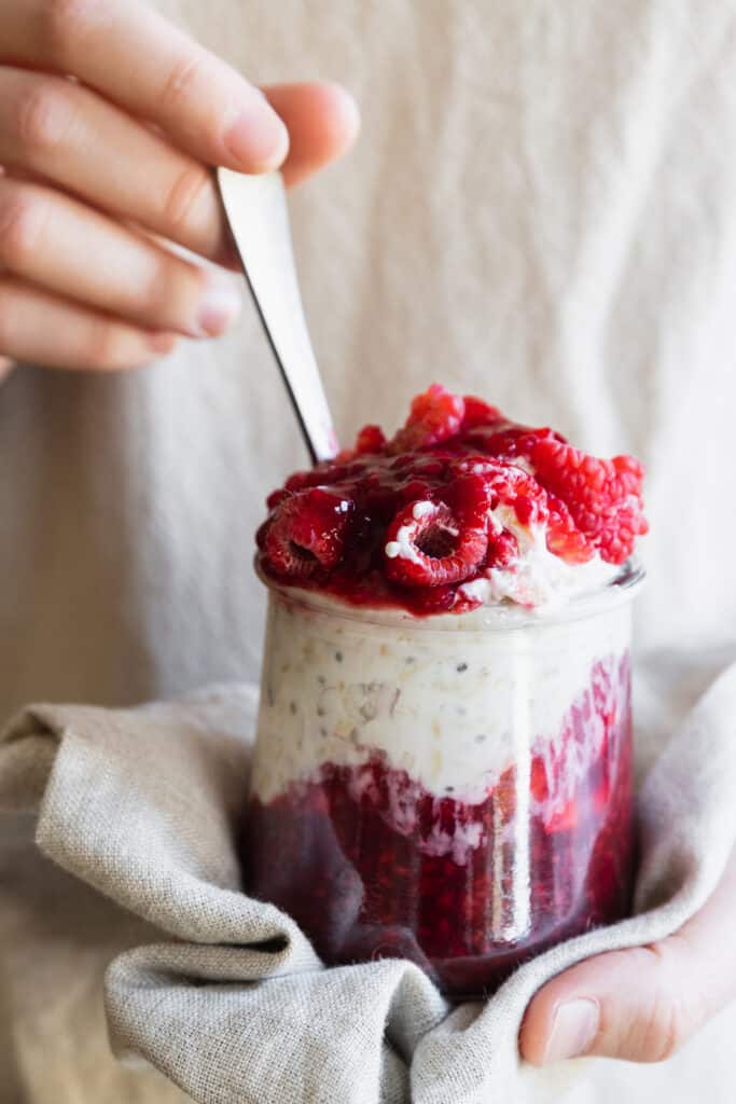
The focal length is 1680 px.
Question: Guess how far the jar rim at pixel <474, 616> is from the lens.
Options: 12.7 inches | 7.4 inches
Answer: 12.7 inches

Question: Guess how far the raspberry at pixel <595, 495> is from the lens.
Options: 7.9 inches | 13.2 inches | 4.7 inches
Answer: 13.2 inches

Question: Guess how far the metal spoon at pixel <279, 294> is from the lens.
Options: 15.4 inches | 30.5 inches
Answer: 15.4 inches

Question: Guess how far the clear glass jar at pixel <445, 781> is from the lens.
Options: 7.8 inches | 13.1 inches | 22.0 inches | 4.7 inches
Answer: 13.1 inches

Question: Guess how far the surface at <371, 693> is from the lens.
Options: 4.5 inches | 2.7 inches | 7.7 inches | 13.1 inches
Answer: 13.1 inches

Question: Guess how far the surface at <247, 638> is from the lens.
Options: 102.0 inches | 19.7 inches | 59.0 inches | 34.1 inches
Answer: 19.7 inches

